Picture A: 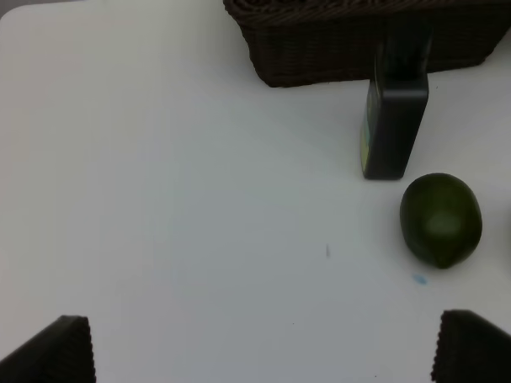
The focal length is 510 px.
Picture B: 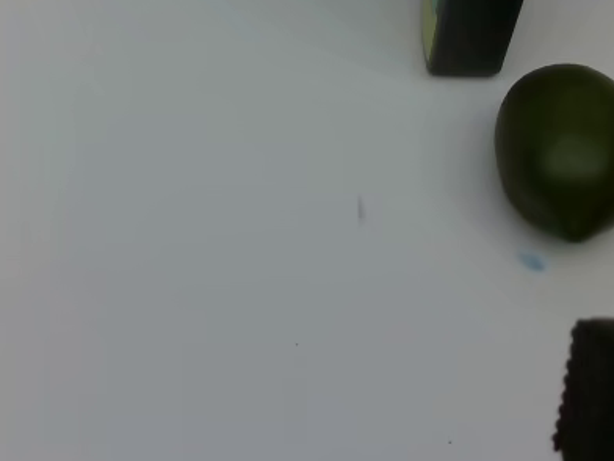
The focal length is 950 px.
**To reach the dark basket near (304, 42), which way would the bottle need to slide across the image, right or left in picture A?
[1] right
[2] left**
2

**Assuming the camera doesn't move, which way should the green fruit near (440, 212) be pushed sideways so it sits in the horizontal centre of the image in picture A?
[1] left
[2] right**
1

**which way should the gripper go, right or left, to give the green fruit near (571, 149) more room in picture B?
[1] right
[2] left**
2

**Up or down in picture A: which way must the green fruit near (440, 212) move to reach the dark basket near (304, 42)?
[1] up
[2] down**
1

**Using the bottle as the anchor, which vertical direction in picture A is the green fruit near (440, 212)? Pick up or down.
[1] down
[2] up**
1

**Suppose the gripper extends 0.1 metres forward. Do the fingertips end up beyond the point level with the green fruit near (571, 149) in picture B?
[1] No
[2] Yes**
1

